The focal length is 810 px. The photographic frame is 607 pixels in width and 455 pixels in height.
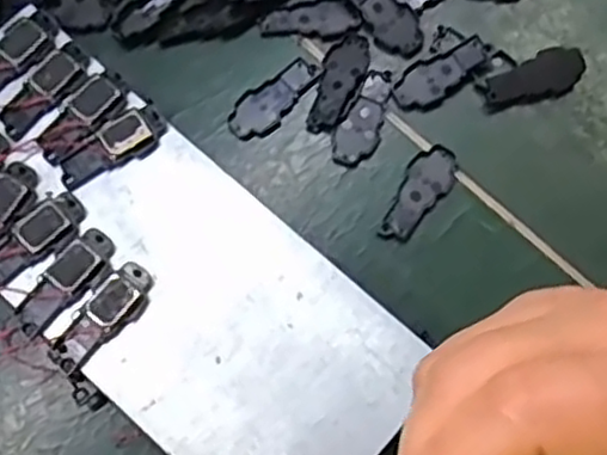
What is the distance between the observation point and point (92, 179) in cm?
28.3

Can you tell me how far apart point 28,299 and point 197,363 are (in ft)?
0.193

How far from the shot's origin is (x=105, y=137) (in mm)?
282

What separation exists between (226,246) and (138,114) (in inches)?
2.19

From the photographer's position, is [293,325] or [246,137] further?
[246,137]

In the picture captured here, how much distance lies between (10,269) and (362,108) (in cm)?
13.4

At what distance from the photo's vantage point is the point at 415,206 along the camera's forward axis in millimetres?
288

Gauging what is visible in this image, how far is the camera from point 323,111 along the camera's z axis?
30.0cm

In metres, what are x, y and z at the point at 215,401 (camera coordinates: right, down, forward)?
(-0.027, 0.055, 0.257)

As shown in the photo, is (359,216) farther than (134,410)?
Yes

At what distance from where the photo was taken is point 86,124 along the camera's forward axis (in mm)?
285

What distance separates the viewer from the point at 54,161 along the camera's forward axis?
283 mm

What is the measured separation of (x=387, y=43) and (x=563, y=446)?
0.612 ft

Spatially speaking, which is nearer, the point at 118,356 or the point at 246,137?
the point at 118,356

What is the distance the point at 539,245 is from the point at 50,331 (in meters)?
0.168

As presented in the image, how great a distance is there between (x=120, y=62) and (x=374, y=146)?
0.333 ft

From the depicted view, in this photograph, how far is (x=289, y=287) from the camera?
0.268 meters

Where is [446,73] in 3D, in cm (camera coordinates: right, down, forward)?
(5.3, -5.7, 30.1)

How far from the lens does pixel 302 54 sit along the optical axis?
1.013ft

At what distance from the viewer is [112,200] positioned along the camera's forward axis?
0.281m

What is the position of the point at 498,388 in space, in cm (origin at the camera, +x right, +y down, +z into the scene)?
(4.1, 3.4, 16.7)
